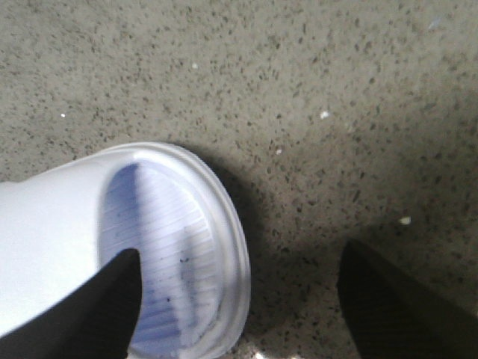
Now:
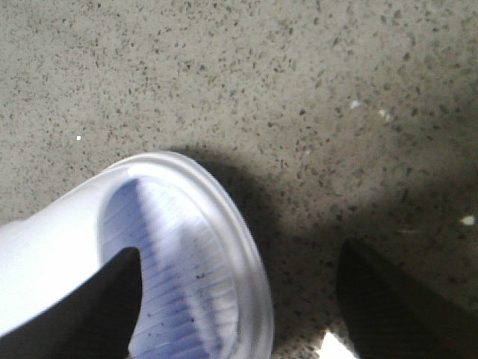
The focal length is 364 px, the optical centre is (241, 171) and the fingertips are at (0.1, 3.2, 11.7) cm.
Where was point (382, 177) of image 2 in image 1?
[339, 178]
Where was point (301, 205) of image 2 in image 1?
[267, 196]
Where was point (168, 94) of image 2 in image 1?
[158, 86]
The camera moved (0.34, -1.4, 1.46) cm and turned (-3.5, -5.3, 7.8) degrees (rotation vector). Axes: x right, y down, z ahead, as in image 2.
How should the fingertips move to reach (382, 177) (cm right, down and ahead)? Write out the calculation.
In image 1: (339, 178)
Lens distortion: small
Corrected for the turn = (339, 178) rotated by (3.5, 5.3, -7.8) degrees = (375, 140)
Parallax in y = 140 − 177 = -37 px
Pixels from centre = 140 − 171 = -31 px
Depth = (focal length × move down − pixels from centre × move ahead) ÷ parallax = (364 × (-1.4) − (-31) × 1.46) ÷ (-37) = (-509.6 − (-45.26)) ÷ (-37) = -464.34 ÷ (-37) = 12.5 cm
Right of the camera = (x − centre x) × depth ÷ focal length = (382 − 241) × 12.5 ÷ 364 = 4.8 cm
Down from the camera = (y − centre y) × depth ÷ focal length = (177 − 171) × 12.5 ÷ 364 = 0.2 cm
From the fingertips = (right, down, depth) − fingertips = (4.8, 0.2, 12.5) − (0.1, 3.2, 11.7) = (4.7, -3.0, 0.8) cm
Is that point where the fingertips would close? no
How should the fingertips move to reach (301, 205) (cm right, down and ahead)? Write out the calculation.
In image 1: (267, 196)
Lens distortion: small
Corrected for the turn = (267, 196) rotated by (3.5, 5.3, -7.8) degrees = (303, 168)
Parallax in y = 168 − 205 = -37 px
Pixels from centre = 168 − 171 = -3 px
Depth = (focal length × move down − pixels from centre × move ahead) ÷ parallax = (364 × (-1.4) − (-3) × 1.46) ÷ (-37) = (-509.6 − (-4.38)) ÷ (-37) = -505.22 ÷ (-37) = 13.7 cm
Right of the camera = (x − centre x) × depth ÷ focal length = (301 − 241) × 13.7 ÷ 364 = 2.3 cm
Down from the camera = (y − centre y) × depth ÷ focal length = (205 − 171) × 13.7 ÷ 364 = 1.3 cm
From the fingertips = (right, down, depth) − fingertips = (2.3, 1.3, 13.7) − (0.1, 3.2, 11.7) = (2.2, -1.9, 2.0) cm
Is that point where the fingertips would close? no
